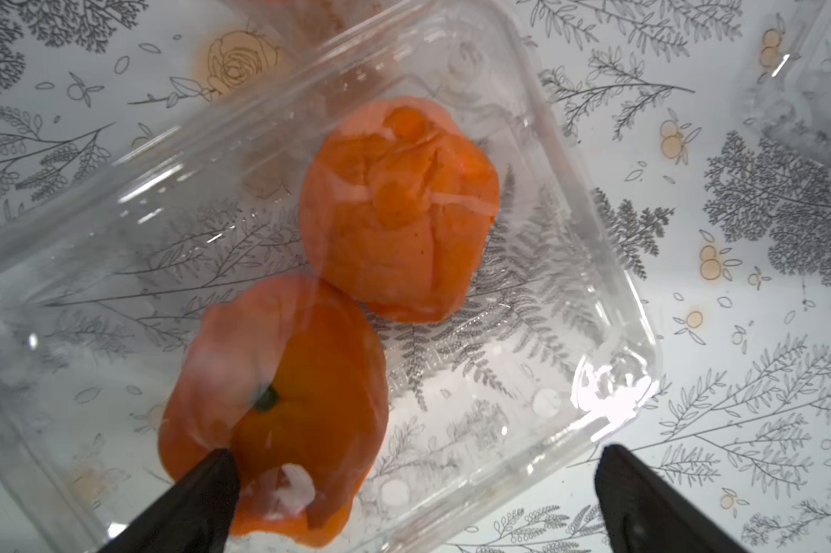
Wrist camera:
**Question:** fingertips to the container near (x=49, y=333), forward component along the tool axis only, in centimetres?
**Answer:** 5.8 centimetres

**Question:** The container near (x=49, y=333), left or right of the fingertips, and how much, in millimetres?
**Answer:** left 148 millimetres

